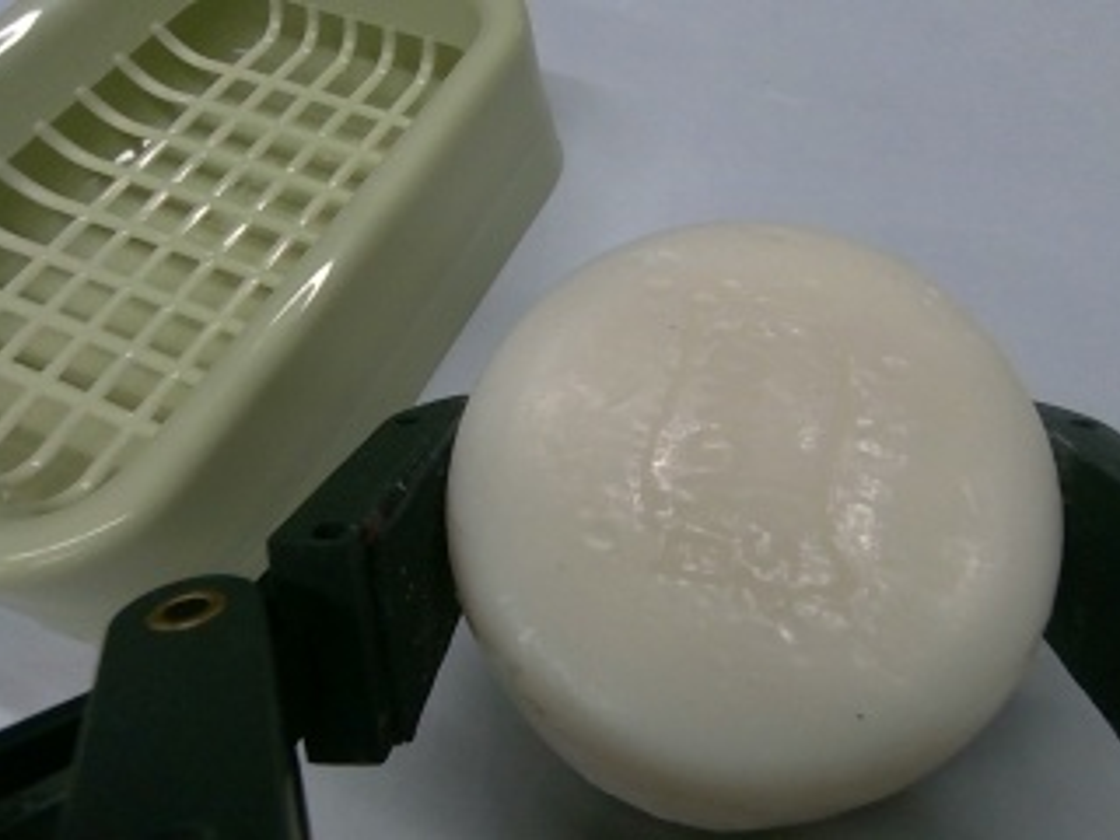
Which horizontal direction in the frame leads the pale green slotted soap dish at x=243, y=176 to the round white soap at x=757, y=533? right
To get the pale green slotted soap dish at x=243, y=176 onto the round white soap at x=757, y=533, is the required image direction down or up? down
Is the round white soap at x=757, y=533 more than 32 mm in width? yes
Would carrying the round white soap at x=757, y=533 to the pale green slotted soap dish at x=243, y=176 move it farther from the camera or closer to the camera? farther
